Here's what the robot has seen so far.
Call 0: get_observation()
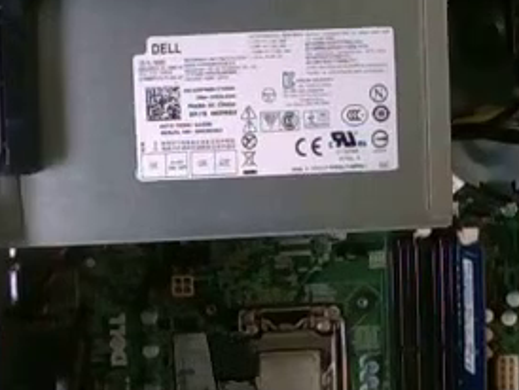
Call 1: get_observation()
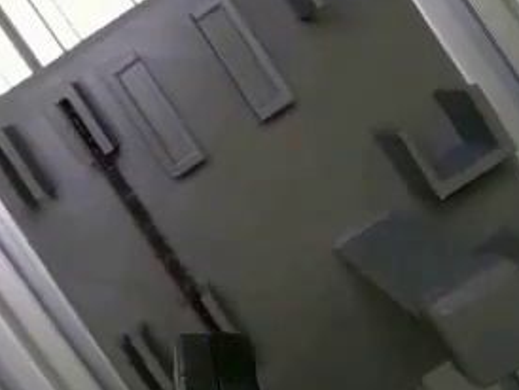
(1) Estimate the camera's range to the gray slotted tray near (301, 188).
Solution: Approximately 34.8 centimetres.
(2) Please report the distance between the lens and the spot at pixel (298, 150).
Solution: Approximately 34.6 centimetres.
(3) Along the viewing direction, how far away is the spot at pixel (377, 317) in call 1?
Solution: Approximately 36.0 centimetres.
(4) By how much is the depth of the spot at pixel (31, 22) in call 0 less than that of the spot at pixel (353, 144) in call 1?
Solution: 13.9 centimetres.
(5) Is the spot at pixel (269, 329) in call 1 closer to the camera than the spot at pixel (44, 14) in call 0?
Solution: Nope.
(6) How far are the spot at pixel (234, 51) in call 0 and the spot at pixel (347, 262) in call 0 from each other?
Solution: Approximately 18.4 centimetres.
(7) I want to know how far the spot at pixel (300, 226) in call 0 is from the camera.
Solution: Approximately 22.9 centimetres.
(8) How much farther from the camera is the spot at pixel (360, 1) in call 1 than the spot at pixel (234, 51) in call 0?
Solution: 12.4 centimetres.
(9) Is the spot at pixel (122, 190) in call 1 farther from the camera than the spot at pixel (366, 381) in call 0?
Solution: Nope.
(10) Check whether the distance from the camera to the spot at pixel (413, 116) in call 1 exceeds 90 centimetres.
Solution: Nope.
